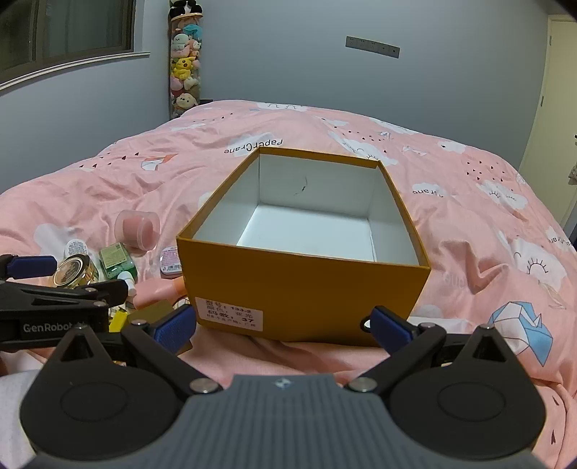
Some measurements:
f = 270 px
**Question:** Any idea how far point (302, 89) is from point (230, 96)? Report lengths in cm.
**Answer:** Roughly 60.0 cm

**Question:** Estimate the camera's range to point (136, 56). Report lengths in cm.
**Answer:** Roughly 134.9 cm

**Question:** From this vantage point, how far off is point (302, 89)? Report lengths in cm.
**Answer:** Roughly 189.8 cm

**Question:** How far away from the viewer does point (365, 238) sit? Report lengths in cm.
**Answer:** Roughly 42.9 cm

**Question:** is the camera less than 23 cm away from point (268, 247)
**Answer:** No

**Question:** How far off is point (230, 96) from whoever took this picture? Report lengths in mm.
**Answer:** Roughly 2005 mm

